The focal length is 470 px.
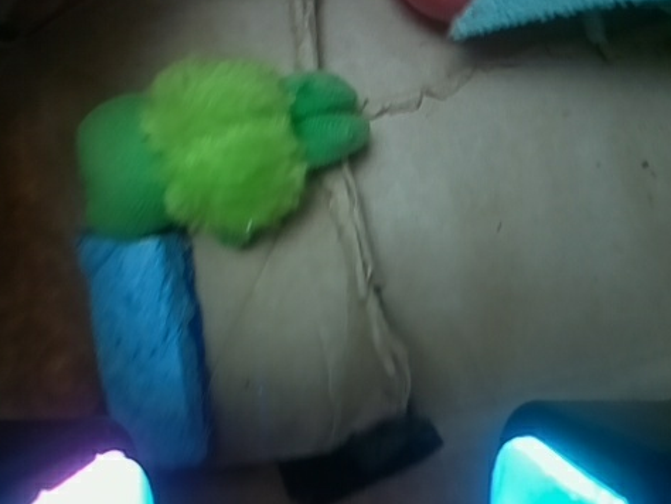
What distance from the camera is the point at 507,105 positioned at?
15.1 centimetres

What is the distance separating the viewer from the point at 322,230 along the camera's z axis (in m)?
0.152

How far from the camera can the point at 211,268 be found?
158 mm

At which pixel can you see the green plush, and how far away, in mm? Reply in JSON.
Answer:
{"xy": [220, 150], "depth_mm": 116}

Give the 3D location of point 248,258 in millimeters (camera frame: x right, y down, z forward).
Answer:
(-29, 2, 156)

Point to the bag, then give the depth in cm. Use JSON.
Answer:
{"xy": [545, 265], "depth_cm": 14.8}

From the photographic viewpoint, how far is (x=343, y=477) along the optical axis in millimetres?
153

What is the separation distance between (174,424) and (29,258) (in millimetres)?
77

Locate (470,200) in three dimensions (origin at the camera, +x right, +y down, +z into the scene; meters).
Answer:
(0.043, -0.016, 0.152)

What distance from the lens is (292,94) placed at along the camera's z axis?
12.9cm

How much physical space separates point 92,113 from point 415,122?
3.86 inches

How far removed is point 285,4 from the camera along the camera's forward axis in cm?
15.1

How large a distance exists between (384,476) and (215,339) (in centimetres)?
7.3

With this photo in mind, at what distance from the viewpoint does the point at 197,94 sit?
0.382ft

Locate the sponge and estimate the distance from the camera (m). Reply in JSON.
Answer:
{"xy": [146, 348], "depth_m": 0.140}

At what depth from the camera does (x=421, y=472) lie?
0.150 meters

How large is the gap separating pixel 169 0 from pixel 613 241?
163 mm
